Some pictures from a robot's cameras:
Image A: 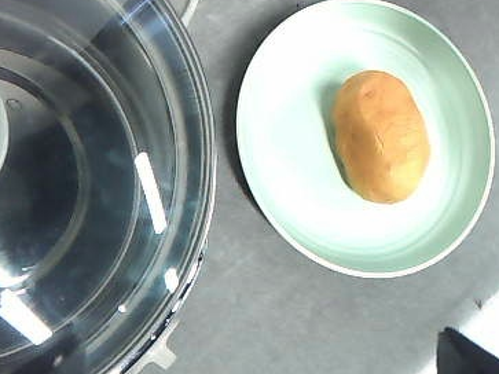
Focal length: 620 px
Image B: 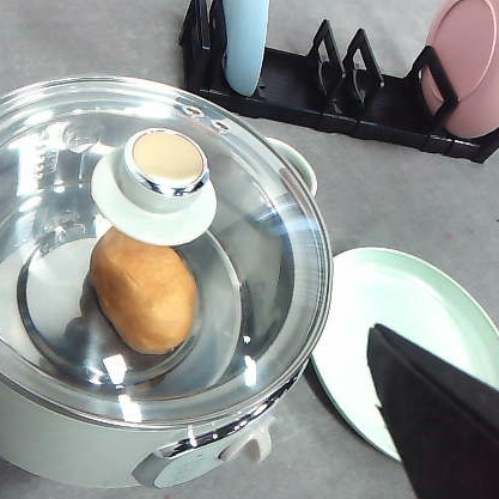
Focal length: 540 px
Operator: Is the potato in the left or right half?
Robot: left
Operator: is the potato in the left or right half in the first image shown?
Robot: right
